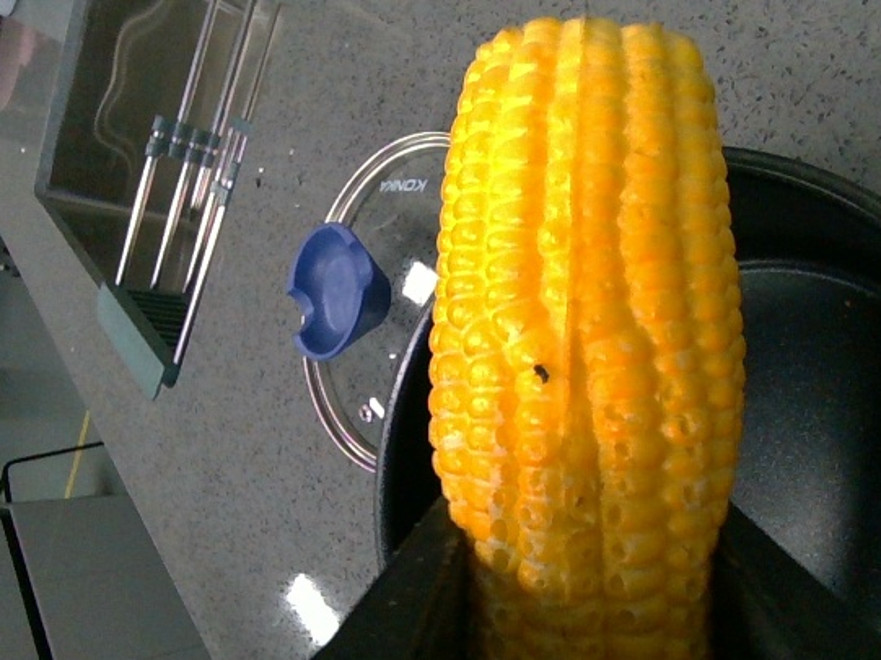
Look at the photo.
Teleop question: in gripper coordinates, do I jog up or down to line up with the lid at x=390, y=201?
Down.
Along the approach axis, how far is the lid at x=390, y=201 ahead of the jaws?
About 0.258m.
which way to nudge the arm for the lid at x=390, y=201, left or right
Left.
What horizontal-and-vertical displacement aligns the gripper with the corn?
Right 0.001m and up 0.025m.
